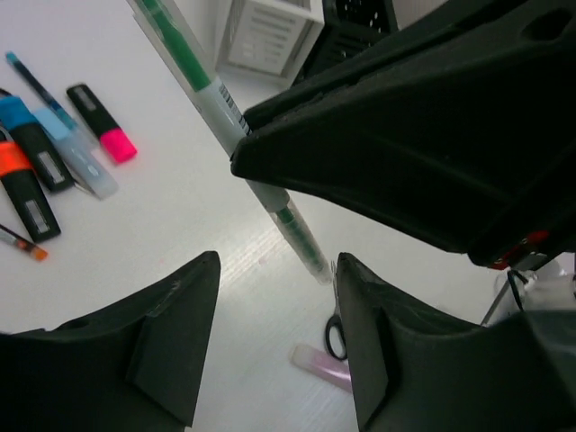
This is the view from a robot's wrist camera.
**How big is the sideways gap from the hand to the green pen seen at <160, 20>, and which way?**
Left 22 millimetres.

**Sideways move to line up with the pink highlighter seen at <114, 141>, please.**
Left 185 millimetres.

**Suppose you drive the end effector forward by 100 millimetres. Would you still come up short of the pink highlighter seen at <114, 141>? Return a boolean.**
True

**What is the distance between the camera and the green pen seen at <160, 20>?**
76 millimetres.

